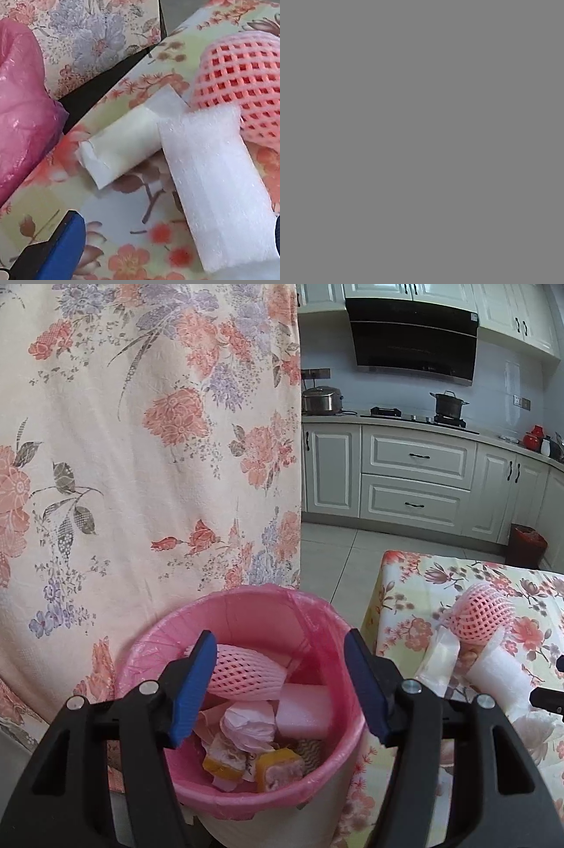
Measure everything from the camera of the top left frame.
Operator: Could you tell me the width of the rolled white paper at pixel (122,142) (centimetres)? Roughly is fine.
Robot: 4 cm.
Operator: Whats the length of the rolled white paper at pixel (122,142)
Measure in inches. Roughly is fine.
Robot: 4 in.
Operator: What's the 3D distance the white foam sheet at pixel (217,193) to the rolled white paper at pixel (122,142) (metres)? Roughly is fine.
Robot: 0.09 m.
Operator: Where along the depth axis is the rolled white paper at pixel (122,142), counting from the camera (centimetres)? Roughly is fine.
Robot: 23 cm.
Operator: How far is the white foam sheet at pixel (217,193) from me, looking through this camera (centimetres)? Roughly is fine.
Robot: 18 cm.
